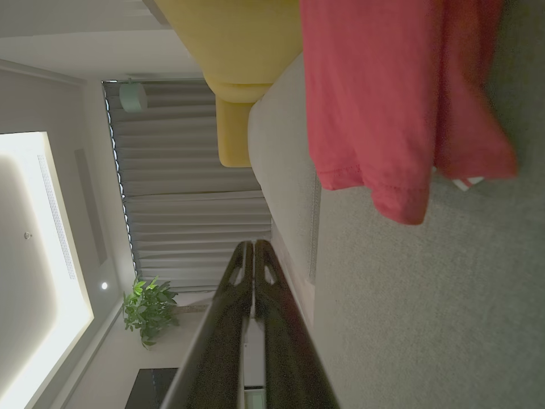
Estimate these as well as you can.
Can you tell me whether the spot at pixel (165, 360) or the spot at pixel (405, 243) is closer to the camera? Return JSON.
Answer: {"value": "spot at pixel (405, 243)"}
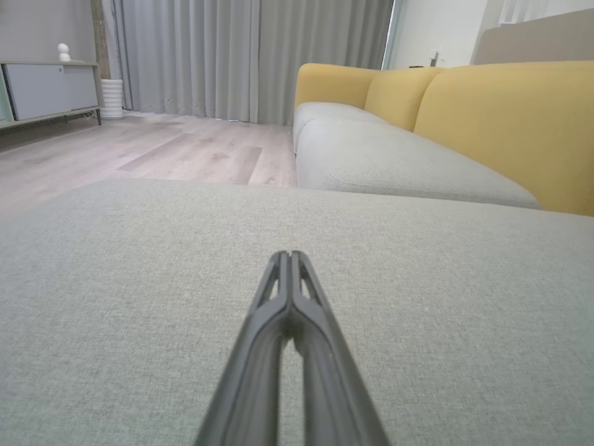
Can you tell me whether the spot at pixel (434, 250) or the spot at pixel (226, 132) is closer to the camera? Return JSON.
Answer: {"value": "spot at pixel (434, 250)"}
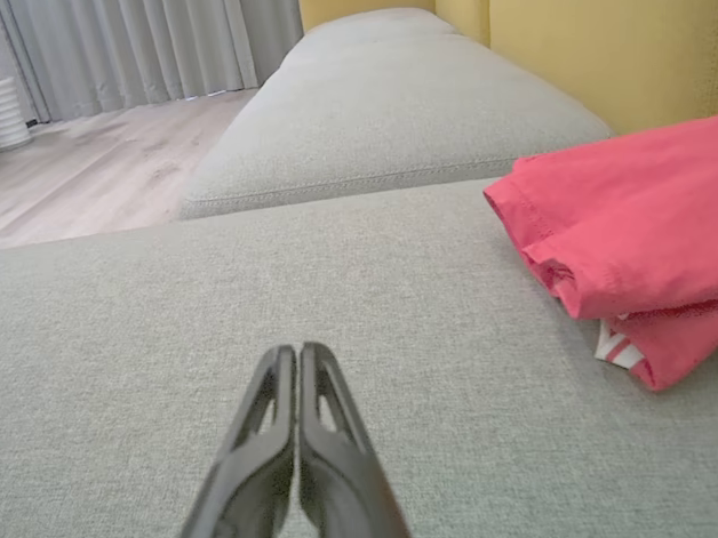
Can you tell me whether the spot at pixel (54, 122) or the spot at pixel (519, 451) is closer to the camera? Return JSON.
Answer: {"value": "spot at pixel (519, 451)"}
